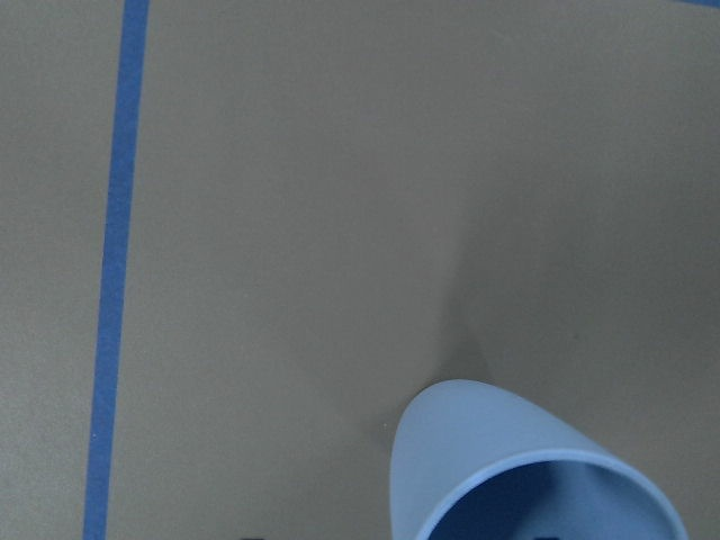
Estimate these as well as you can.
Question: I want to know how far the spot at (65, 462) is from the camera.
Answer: 23.3 cm

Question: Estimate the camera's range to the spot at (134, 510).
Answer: 23.7 cm

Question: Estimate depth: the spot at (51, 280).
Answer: 22.5 cm

